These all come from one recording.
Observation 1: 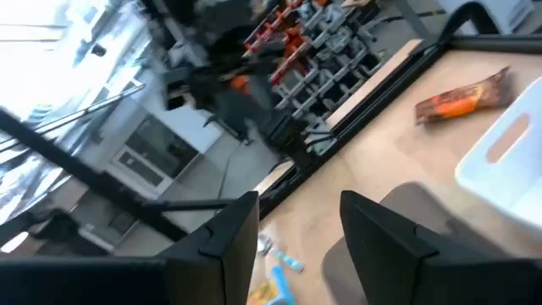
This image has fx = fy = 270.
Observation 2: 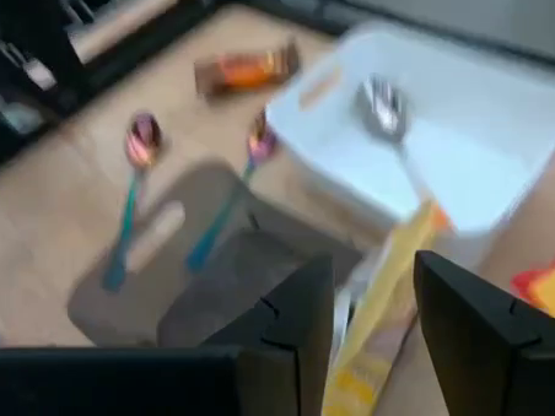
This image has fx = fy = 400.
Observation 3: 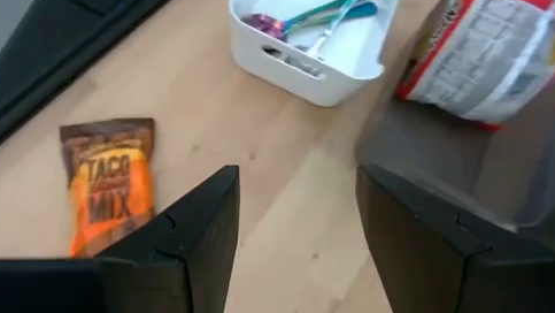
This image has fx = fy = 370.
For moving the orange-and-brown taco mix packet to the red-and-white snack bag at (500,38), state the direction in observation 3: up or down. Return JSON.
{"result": "up"}
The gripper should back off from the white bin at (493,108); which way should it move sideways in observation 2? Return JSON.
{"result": "left"}
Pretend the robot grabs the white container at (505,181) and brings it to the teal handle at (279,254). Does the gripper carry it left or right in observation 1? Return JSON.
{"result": "left"}
